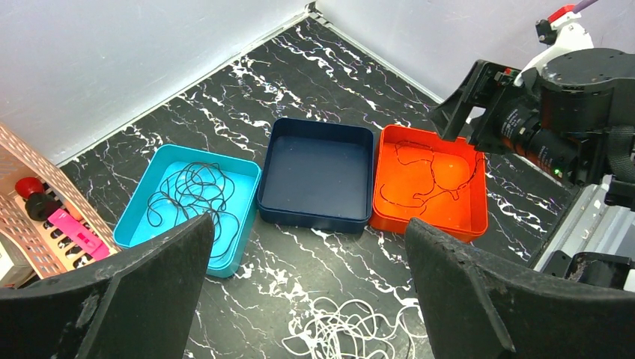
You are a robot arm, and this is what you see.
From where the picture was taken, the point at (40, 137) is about 54.6 cm away.
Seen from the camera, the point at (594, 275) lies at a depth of 39.8 cm.
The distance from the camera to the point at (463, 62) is 65.0 cm.
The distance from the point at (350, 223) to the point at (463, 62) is 41.7 cm.
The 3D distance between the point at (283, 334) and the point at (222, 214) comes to 21.7 cm.
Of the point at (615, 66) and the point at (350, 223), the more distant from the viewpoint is the point at (350, 223).
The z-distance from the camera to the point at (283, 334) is 47.1 cm.
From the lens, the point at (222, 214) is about 55.1 cm away.
